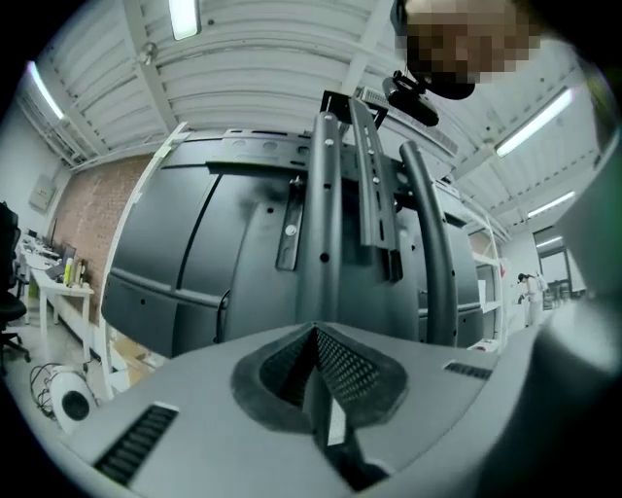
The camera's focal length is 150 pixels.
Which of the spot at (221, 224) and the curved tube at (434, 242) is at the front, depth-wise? curved tube at (434, 242)
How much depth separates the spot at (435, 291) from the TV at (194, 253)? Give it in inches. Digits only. 2.1
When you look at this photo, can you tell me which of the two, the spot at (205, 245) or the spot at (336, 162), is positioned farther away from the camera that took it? spot at (205, 245)
